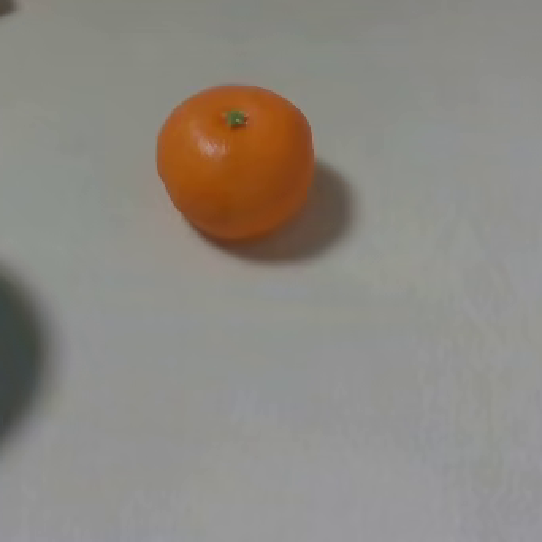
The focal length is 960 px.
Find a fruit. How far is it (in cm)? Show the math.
Location: (235, 157)
Edge pixels: (157, 163), (312, 163)
Span in pixels = 312 - 157 = 155 px
Real span ≈ 6.6 cm
Depth = focal length · real span / span in pixels = 960 · 6.6 / 155 = 40.9 cm
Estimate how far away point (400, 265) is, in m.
0.43
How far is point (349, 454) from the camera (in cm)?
36.8
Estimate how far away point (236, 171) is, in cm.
39.3
